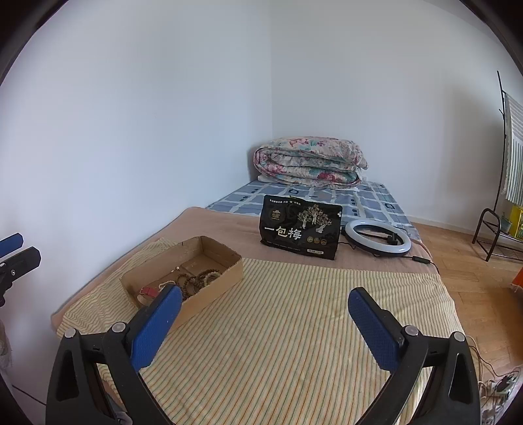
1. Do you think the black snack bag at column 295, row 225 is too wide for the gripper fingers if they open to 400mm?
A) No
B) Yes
A
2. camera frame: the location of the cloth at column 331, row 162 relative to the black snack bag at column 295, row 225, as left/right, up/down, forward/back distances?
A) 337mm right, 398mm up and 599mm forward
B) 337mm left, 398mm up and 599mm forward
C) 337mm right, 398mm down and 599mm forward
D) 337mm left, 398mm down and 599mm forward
A
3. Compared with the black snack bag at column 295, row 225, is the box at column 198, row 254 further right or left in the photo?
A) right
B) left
B
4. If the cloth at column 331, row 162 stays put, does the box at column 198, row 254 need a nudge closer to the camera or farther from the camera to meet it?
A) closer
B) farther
B
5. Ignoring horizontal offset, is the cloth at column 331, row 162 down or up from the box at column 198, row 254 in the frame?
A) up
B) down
A
